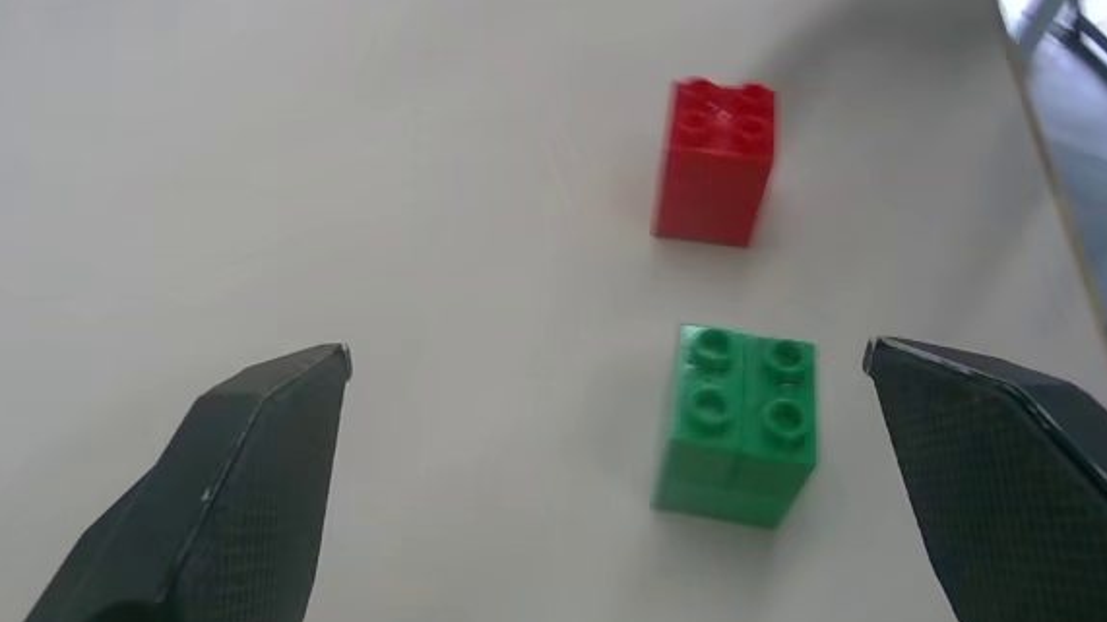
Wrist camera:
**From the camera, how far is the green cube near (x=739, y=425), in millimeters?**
Its depth is about 167 mm.

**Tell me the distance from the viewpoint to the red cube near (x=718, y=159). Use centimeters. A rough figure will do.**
Maybe 22 cm.

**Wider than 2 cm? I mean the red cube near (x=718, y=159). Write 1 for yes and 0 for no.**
1

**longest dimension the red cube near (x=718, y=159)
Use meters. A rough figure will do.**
My estimate is 0.05 m.

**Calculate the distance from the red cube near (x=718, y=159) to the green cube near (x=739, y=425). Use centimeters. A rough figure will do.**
Roughly 9 cm.

